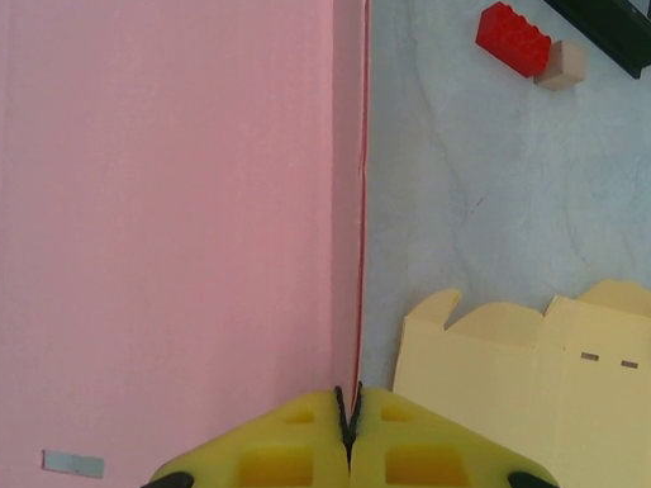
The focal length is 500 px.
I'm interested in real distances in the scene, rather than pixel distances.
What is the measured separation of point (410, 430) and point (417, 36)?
0.358m

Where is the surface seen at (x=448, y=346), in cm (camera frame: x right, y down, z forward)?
(9.2, 7.6, 36.8)

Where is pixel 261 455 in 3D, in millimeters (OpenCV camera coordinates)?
(-9, 30, 71)

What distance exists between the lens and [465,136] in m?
0.391

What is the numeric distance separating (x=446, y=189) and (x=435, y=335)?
110 millimetres

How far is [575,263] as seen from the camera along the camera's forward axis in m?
0.445

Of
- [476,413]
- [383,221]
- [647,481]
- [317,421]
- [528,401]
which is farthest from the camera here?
[647,481]

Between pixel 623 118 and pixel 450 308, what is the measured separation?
12.11 inches

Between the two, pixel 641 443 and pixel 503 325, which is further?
pixel 641 443

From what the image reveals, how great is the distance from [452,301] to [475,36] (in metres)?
0.221

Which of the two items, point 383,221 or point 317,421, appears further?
point 383,221

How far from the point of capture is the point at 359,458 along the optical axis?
67 mm

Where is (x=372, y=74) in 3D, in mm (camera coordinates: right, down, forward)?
(34, -122, 354)

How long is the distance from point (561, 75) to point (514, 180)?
0.320 feet

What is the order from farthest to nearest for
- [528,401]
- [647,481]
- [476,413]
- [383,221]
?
[647,481]
[528,401]
[476,413]
[383,221]

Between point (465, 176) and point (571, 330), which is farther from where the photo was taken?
point (571, 330)

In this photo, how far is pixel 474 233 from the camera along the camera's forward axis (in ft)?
1.277

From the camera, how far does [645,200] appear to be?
0.501 metres

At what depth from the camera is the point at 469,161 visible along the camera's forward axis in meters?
0.391

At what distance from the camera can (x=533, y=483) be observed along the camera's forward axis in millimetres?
60

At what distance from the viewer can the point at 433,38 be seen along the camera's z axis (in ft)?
1.250

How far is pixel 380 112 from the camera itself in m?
0.355

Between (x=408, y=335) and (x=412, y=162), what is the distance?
0.125 metres
